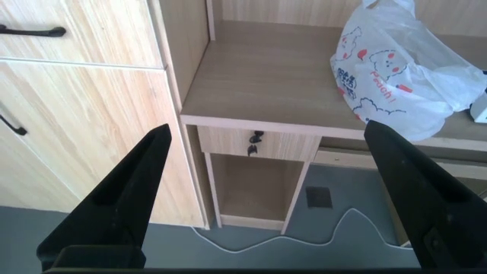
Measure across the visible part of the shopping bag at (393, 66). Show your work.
Real size: about 30.5 cm
Edges: (347, 20), (445, 119)
Apparent size = sqrt((445 - 347)^2 + (119 - 20)^2) = 139 px
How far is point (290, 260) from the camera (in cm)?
99.2
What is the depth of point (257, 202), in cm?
102.9
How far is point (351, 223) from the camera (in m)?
1.07
